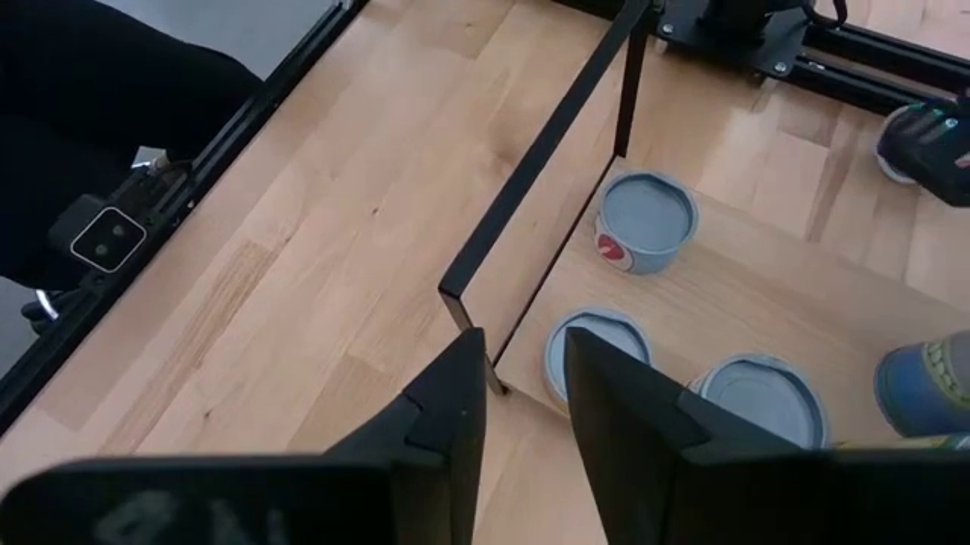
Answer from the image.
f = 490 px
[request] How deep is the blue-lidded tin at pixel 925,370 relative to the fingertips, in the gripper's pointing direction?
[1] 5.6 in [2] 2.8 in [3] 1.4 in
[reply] [1] 5.6 in
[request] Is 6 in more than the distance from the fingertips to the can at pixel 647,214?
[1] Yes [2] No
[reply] [2] No
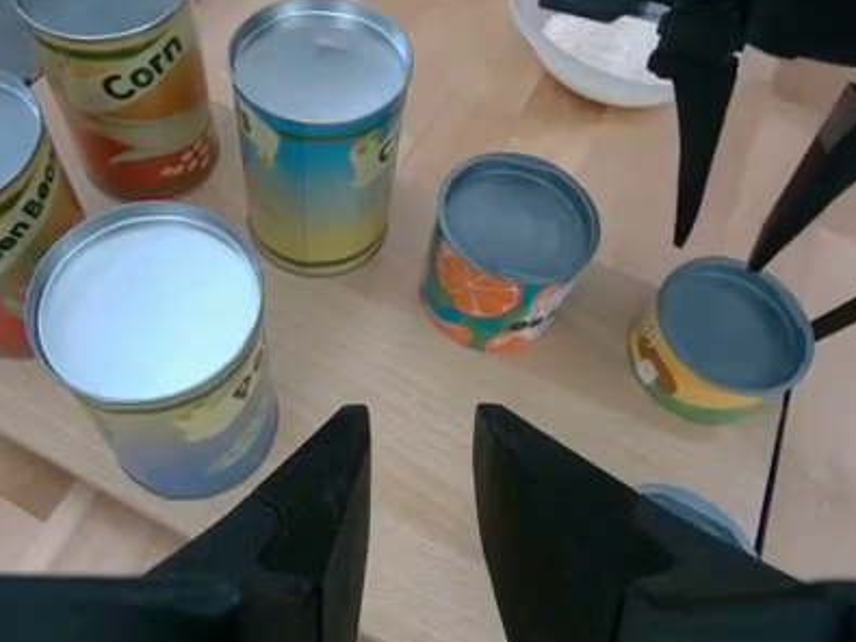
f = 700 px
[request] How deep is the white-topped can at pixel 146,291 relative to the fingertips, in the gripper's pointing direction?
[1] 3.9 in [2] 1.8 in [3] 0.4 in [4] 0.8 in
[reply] [1] 3.9 in
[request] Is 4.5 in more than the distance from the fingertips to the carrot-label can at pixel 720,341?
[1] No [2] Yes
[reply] [1] No
